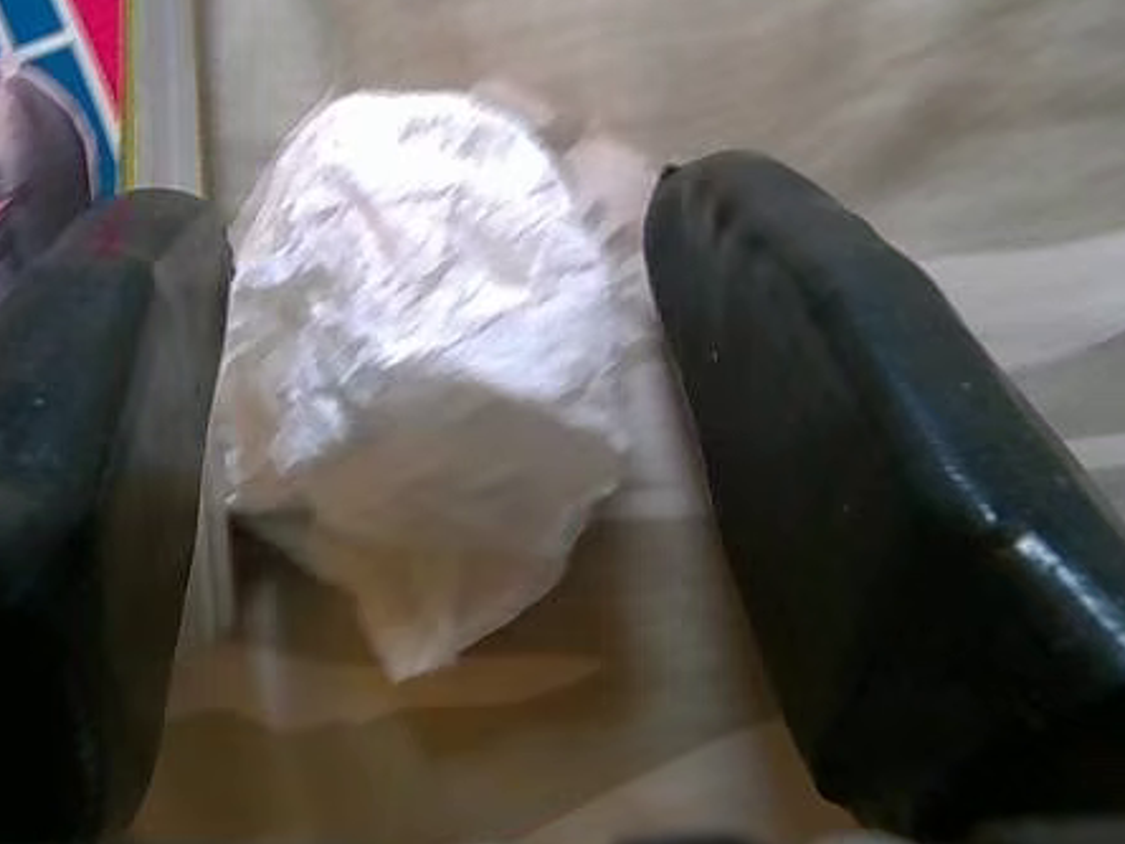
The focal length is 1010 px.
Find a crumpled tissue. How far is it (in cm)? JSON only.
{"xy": [416, 358], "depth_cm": 9.2}
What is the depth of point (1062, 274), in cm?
9.7
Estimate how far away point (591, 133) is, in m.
0.115
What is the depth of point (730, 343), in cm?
8.6
